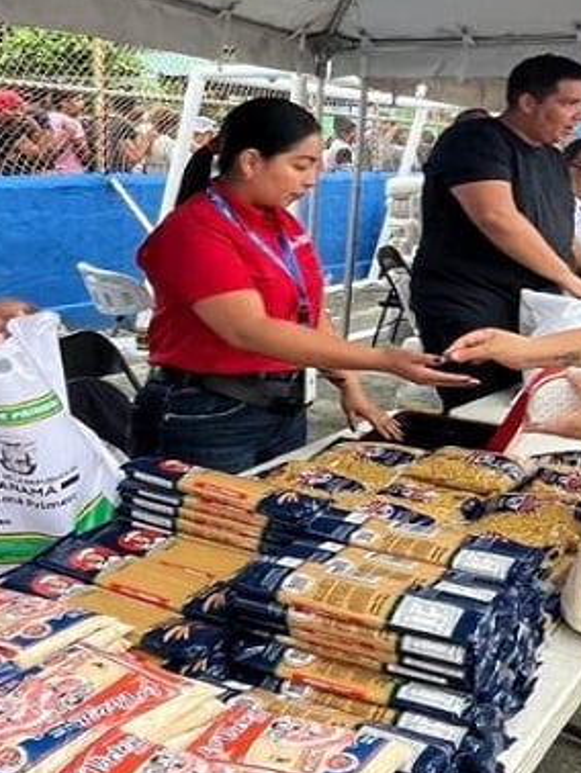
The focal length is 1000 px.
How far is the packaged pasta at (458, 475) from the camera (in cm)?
217.8
